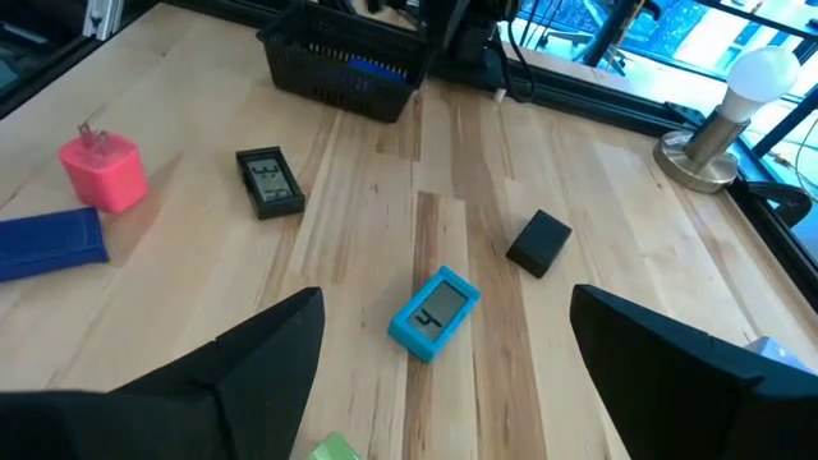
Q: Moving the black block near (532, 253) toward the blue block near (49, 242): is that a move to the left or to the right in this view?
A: left
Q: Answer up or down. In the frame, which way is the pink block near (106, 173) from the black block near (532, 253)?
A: up
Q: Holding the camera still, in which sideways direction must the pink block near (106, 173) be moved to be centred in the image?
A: right
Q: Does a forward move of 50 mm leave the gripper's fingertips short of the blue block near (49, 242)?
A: yes
